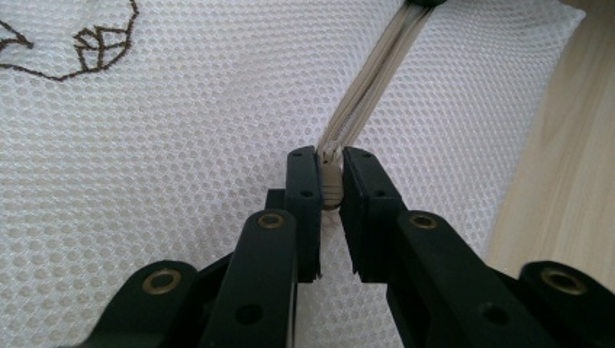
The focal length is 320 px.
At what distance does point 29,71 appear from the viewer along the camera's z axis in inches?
4.39

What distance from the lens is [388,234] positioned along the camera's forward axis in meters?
0.076

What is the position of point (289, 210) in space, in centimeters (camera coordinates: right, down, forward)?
(-0.4, 0.9, 7.6)

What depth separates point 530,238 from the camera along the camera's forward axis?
0.475ft

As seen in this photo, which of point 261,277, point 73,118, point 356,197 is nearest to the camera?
point 261,277

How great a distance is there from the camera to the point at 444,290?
0.170 ft

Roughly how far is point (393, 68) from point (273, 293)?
0.410ft

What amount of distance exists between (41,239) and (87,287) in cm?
2.2

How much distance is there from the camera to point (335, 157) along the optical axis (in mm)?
107

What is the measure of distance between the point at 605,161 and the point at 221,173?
0.198 metres

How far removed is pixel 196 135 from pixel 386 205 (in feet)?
0.258

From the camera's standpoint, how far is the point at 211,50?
0.128m

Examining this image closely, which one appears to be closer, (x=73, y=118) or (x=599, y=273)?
(x=73, y=118)

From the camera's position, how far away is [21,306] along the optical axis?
9.8 centimetres

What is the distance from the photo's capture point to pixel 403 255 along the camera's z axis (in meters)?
0.067

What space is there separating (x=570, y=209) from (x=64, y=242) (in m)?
0.217

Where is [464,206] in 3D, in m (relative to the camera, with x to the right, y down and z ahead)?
(0.070, 0.014, 0.139)

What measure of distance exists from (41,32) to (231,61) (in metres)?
0.068

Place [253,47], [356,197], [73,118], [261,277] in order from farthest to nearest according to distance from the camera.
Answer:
[253,47], [73,118], [356,197], [261,277]

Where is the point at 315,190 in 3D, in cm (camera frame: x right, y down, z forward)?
(0.2, 0.4, 7.7)

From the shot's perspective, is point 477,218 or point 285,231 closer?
point 285,231

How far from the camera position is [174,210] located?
11.3 cm
